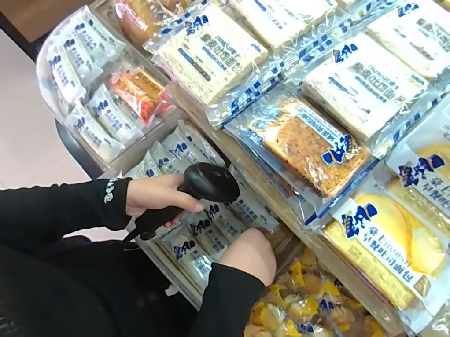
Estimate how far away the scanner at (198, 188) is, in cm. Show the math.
Edges: (122, 242), (239, 194)
Actual size ~ 18.4 cm
Size in the image = sqrt((239 - 122)**2 + (242 - 194)**2) = 126 px
Focal length ~ 270 px
Distance = focal length * actual size / size in the image = 270 * 18.4 / 126 = 39.4 cm
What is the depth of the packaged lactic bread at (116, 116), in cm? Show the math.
Edges: (94, 91), (137, 138)
Actual size ~ 11.1 cm
Size in the image = sqrt((137 - 94)**2 + (138 - 91)**2) = 64 px
Distance = focal length * actual size / size in the image = 270 * 11.1 / 64 = 46.8 cm
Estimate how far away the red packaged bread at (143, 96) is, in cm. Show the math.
Edges: (122, 71), (161, 112)
Actual size ~ 9.9 cm
Size in the image = sqrt((161 - 122)**2 + (112 - 71)**2) = 57 px
Distance = focal length * actual size / size in the image = 270 * 9.9 / 57 = 46.9 cm
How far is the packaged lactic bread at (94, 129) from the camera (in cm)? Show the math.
Edges: (71, 112), (117, 156)
Actual size ~ 11.2 cm
Size in the image = sqrt((117 - 71)**2 + (156 - 112)**2) = 64 px
Distance = focal length * actual size / size in the image = 270 * 11.2 / 64 = 47.2 cm
